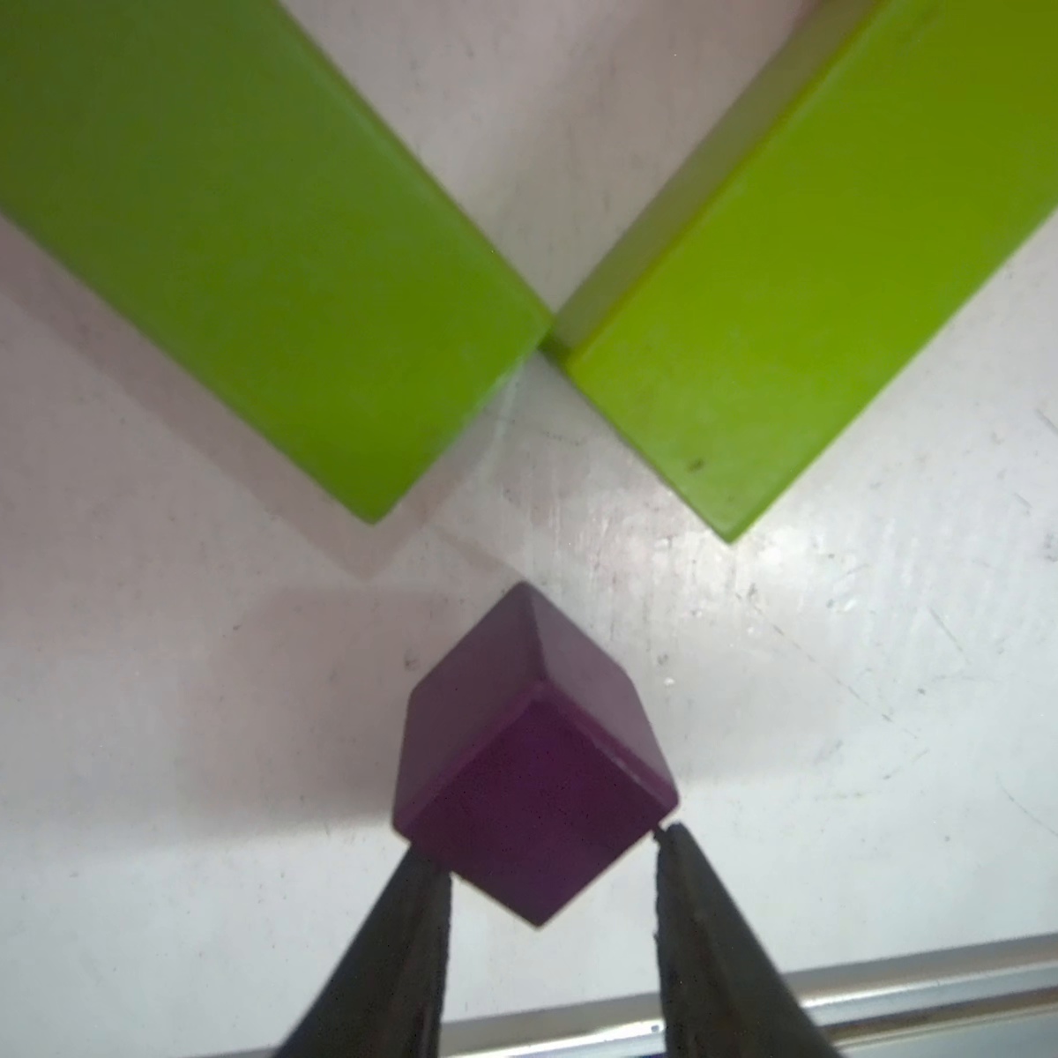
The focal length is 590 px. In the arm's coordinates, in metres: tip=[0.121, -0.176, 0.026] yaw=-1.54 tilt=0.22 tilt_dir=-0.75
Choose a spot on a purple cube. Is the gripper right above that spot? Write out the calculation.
Purple cube: at (532, 760)
Going straight down, the gripper lands at: (545, 854)
Gap right in the image ≈ -0.003 m
Gap up in the image ≈ 0.024 m
Image right, in the arm's axes = (cos(yaw), sin(yaw)) = (cos(-1.54), sin(-1.54)) = (0.031, -1.000)
Image up, in the arm's axes = (-sin(yaw), cos(yaw)) = (1.000, 0.031)
Move = gap right × image right + gap up × image up = -0.003 × (0.031, -1.000) + 0.024 × (1.000, 0.031) = (0.024, 0.004) m
Goal = tip + move = (0.121, -0.176) + (0.024, 0.004) = (0.145, -0.172) m
Distance to move = √(0.024² + 0.004²) = 0.024 m
Lined up (within 0.02 m)? 0.024 ≥ 0.02, so no
